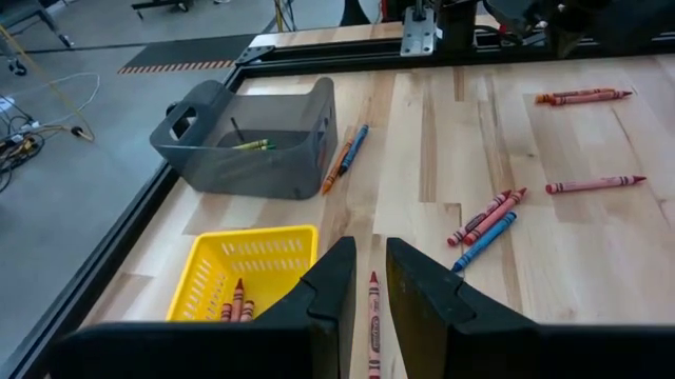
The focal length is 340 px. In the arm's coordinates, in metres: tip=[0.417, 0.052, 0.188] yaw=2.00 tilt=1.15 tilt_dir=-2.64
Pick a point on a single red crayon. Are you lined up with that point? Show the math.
Single red crayon: at (371, 322)
Where the gripper would land, going straight down: below the picture
Offset right in the picture ≈ -0.015 m
Offset up in the picture ≈ 0.063 m
Picture right, in the arm's axes = (cos(yaw), sin(yaw)) = (cos(2.00), sin(2.00)) = (-0.416, 0.909)
Picture up, in the arm's axes = (-sin(yaw), cos(yaw)) = (-0.909, -0.416)
Move = offset right * picture right + offset up * picture up = -0.015 * (-0.416, 0.909) + 0.063 * (-0.909, -0.416) = (-0.051, -0.040) m
Goal = tip + move = (0.417, 0.052) + (-0.051, -0.040) = (0.366, 0.012) m
Length of the move = sqrt((-0.051)^2 + (-0.040)^2) = 0.065 m
Lined up (within 0.02 m)? 0.065 >= 0.02, so no
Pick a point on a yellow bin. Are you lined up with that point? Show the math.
Yellow bin: at (245, 271)
Where the gripper would land, going straight down: below the picture
Offset right in the picture ≈ -0.133 m
Offset up in the picture ≈ 0.117 m
Picture right, in the arm's axes = (cos(yaw), sin(yaw)) = (cos(2.00), sin(2.00)) = (-0.416, 0.909)
Picture up, in the arm's axes = (-sin(yaw), cos(yaw)) = (-0.909, -0.416)
Move = offset right * picture right + offset up * picture up = -0.133 * (-0.416, 0.909) + 0.117 * (-0.909, -0.416) = (-0.051, -0.170) m
Goal = tip + move = (0.417, 0.052) + (-0.051, -0.170) = (0.366, -0.118) m
Length of the move = sqrt((-0.051)^2 + (-0.170)^2) = 0.177 m
Lined up (within 0.02 m)? 0.177 >= 0.02, so no
